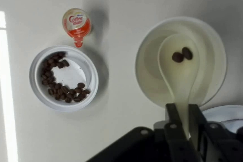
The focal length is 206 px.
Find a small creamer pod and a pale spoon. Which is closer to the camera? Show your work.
Small creamer pod: at (76, 21), depth ≈ 25.6 cm
Pale spoon: at (180, 76), depth ≈ 18.3 cm
Comparison: 18.3 < 25.6
Closer: pale spoon
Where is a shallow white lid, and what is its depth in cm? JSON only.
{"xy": [73, 72], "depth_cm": 29.8}
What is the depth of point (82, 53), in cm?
28.5
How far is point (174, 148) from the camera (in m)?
0.098
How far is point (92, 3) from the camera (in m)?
0.276
